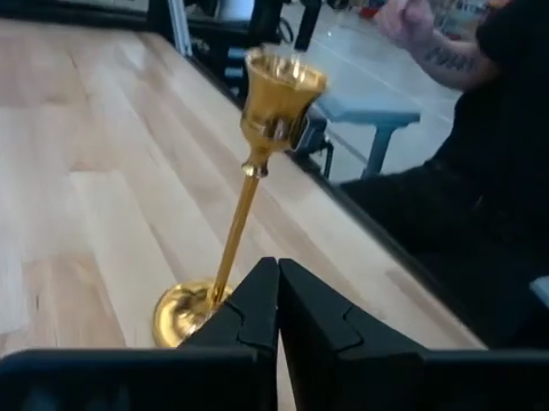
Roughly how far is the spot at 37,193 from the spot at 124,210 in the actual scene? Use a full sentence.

The distance separating the spot at 37,193 and the spot at 124,210 is roughly 5 cm.

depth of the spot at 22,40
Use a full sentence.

From the viewpoint of this photo, the spot at 22,40 is 35 cm away.

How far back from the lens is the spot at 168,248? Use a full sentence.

In camera coordinates, the spot at 168,248 has a depth of 22 cm.

